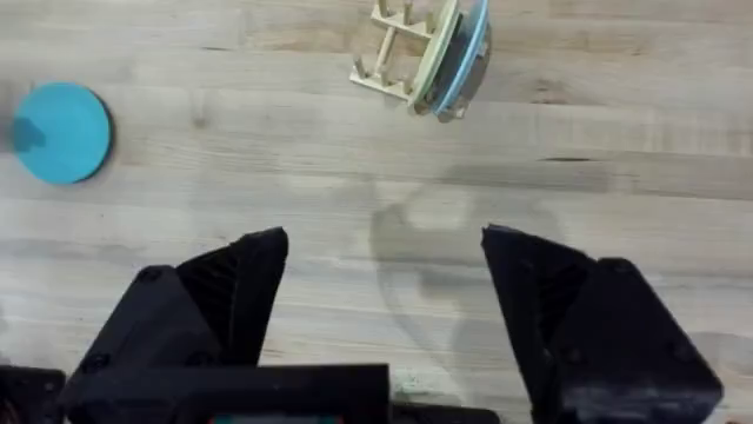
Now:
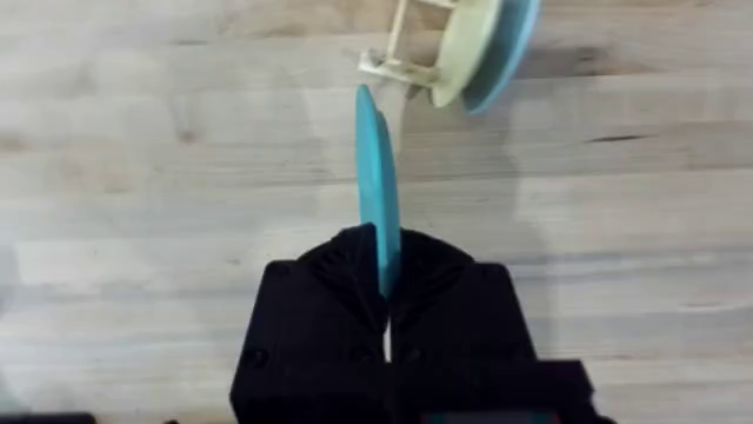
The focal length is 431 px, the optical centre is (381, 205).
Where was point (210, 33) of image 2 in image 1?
[233, 42]
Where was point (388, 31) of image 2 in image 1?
[377, 52]
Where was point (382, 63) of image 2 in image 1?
[369, 76]
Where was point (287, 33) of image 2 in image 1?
[295, 48]
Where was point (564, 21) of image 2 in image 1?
[523, 58]
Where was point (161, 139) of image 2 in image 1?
[178, 123]
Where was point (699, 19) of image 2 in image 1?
[637, 65]
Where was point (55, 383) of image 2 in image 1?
[38, 338]
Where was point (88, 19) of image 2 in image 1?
[140, 24]
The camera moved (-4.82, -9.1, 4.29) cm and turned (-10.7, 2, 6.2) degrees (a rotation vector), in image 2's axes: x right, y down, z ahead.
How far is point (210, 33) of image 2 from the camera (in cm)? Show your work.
In image 1: (233, 42)
Lens distortion: small
With the camera's turn undone = (233, 42) rotated by (10.7, -2, -6.2) degrees = (178, -41)
Shift in y = -41 - 33 = -74 px
Pixels from centre = -41 - 205 = -246 px
Depth = (focal length · move down - pixels from centre · move ahead) / shift = (431 · (-9.1) - (-246) · 4.29) / (-74) = (-3922.1 - (-1055.34)) / (-74) = -2866.76 / (-74) = 38.7 cm
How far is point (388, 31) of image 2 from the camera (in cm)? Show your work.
In image 1: (377, 52)
Lens distortion: small
With the camera's turn undone = (377, 52) rotated by (10.7, -2, -6.2) degrees = (338, -44)
Shift in y = -44 - 31 = -75 px
Pixels from centre = -44 - 205 = -249 px
Depth = (focal length · move down - pixels from centre · move ahead) / shift = (431 · (-9.1) - (-249) · 4.29) / (-75) = (-3922.1 - (-1068.21)) / (-75) = -2853.89 / (-75) = 38.1 cm
